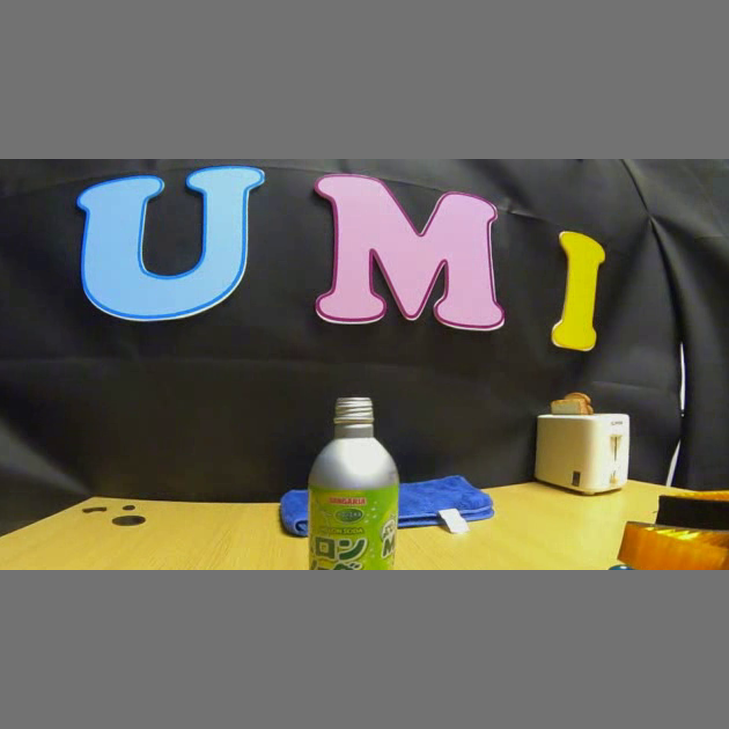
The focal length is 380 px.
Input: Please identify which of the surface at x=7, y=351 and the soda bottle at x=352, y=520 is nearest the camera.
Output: Closer: the soda bottle at x=352, y=520
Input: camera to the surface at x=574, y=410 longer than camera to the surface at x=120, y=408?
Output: yep
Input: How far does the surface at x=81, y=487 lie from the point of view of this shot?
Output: The depth is 43.5 cm.
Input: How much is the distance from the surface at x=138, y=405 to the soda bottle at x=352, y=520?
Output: Roughly 41.2 cm in a straight line.
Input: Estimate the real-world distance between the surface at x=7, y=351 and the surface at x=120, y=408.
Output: Straight line: 23.2 cm.
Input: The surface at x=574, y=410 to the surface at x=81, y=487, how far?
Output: That's roughly 92.1 cm.
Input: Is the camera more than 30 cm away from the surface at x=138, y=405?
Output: yep
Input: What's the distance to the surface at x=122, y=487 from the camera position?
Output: I'd estimate 45.4 cm.
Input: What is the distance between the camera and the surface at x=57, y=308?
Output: The depth is 40.2 cm.
